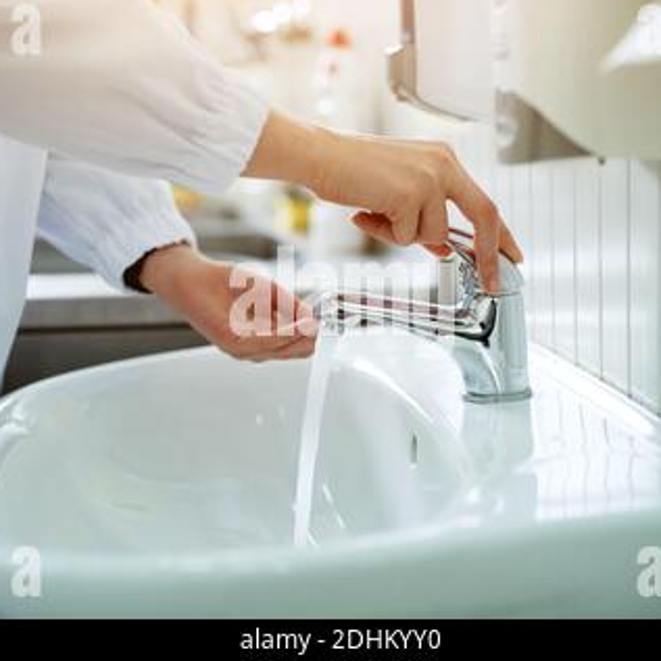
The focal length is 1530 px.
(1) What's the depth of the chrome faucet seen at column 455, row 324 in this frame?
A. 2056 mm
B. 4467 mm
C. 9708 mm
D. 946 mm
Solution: D
